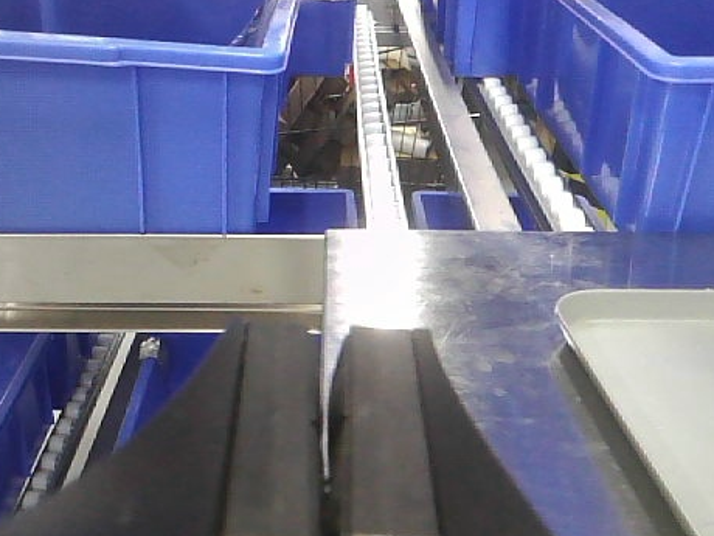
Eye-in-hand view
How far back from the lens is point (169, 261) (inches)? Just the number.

23.2

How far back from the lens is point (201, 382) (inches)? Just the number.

3.9

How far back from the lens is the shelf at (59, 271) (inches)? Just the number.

23.6

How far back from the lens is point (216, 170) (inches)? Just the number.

22.2

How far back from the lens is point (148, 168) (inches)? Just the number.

22.1

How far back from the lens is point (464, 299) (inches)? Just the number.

18.6

